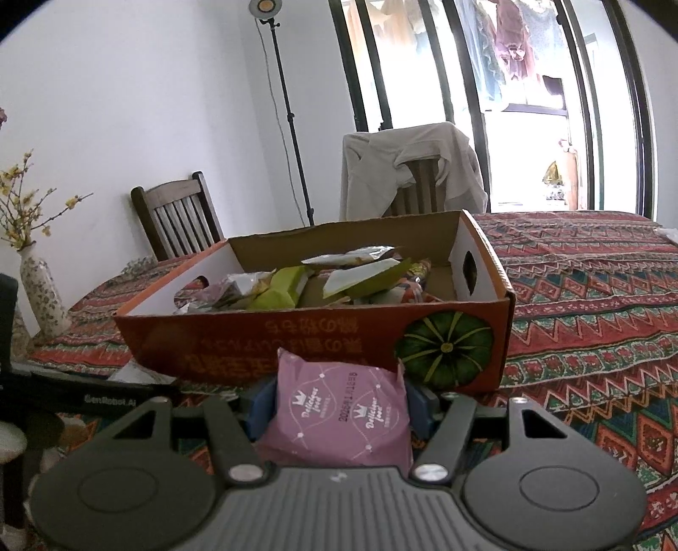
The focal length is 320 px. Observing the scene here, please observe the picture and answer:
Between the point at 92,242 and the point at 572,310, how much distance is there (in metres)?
1.00

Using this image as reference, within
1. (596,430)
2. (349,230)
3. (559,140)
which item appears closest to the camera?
(596,430)

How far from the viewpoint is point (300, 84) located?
5.109 ft

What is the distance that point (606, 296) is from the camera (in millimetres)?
243

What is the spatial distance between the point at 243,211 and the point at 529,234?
4.596 ft

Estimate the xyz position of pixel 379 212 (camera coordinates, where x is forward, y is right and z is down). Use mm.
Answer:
(1133, 145, -350)

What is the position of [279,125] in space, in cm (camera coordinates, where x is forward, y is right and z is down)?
(167.4, -37.2, -110.2)

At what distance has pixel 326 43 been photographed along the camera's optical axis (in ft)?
4.72

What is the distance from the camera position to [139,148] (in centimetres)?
79.9

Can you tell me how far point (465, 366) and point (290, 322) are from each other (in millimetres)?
109

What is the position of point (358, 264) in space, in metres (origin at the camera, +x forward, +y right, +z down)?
(0.269, 0.016, -0.036)

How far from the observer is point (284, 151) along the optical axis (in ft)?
5.73

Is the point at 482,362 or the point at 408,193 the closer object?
the point at 482,362

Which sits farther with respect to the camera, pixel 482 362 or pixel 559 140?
pixel 559 140

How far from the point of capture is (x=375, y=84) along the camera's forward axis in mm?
1578

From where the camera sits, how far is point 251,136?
5.258 feet

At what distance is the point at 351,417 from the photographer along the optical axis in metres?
0.11

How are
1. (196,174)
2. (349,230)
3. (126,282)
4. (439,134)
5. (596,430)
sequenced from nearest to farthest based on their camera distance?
1. (596,430)
2. (349,230)
3. (126,282)
4. (439,134)
5. (196,174)

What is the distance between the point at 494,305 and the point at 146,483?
0.545ft

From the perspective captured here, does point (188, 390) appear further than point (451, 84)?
No

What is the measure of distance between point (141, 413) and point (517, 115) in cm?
387.7

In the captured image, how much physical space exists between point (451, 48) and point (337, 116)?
36.36 inches

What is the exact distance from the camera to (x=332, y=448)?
10.2 cm
